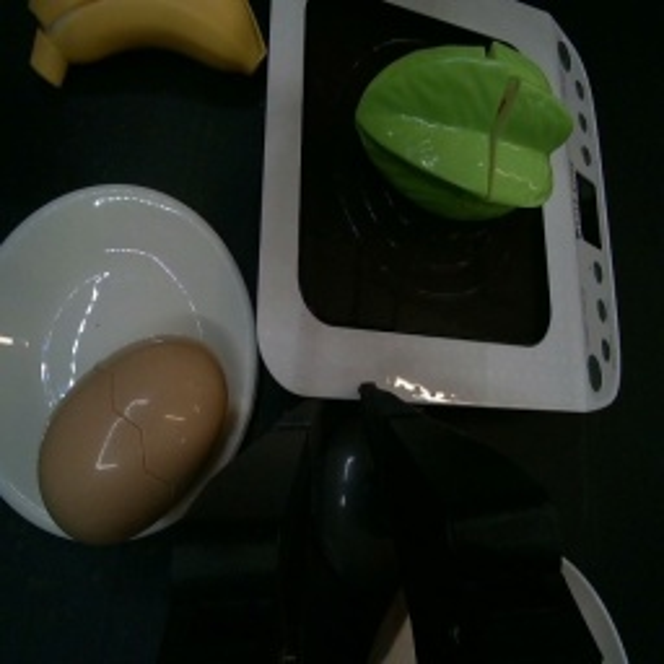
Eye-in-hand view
What distance is the point at (125, 81) from the camera at? Measure in mm. Return JSON.
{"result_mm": 175}
Along the viewing direction, how far away is the point at (224, 315)? Measure in mm. Return JSON.
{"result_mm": 164}
What distance is the point at (605, 540) from the camera at? Measure in mm. Return JSON.
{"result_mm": 205}
Hey, which is nearer the camera, the point at (193, 322) or the point at (577, 538)? Return JSON.
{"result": "point at (193, 322)"}
Tell me the distance between the camera and the point at (79, 164). Measure in mm. Return JSON.
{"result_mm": 166}
